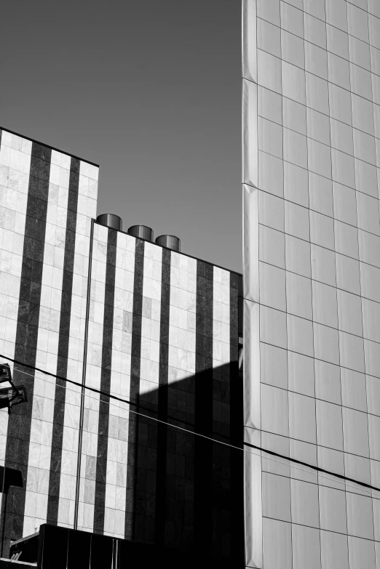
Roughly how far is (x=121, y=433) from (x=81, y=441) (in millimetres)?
3036

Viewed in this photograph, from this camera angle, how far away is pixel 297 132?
2439 centimetres

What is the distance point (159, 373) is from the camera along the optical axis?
4553 centimetres

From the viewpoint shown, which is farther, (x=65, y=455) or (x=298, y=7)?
(x=65, y=455)

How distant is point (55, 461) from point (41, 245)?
407 inches

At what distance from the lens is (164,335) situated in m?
46.6

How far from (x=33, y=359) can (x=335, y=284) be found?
20200 mm

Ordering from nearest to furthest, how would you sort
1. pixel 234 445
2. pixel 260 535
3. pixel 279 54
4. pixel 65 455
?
pixel 260 535
pixel 279 54
pixel 65 455
pixel 234 445

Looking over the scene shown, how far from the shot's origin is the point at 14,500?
38.0 m

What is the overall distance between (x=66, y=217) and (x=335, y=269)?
22576 millimetres

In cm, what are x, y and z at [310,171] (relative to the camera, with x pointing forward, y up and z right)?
(2422, 315, 335)

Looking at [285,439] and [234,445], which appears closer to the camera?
[285,439]

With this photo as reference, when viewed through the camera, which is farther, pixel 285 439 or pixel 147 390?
pixel 147 390

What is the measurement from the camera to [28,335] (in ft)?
132

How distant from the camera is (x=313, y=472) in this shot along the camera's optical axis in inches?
829

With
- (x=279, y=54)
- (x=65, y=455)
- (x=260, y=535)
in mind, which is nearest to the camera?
(x=260, y=535)

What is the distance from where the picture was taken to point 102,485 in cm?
4109

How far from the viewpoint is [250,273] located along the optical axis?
872 inches

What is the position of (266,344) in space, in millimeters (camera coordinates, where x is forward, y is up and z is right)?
(21641, -1482, 1906)

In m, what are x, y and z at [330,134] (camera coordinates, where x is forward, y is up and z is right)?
(25.17, 4.35, 4.07)

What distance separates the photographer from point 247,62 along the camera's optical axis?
24047 millimetres

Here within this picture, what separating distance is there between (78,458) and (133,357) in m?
6.58

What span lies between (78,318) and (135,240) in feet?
21.9
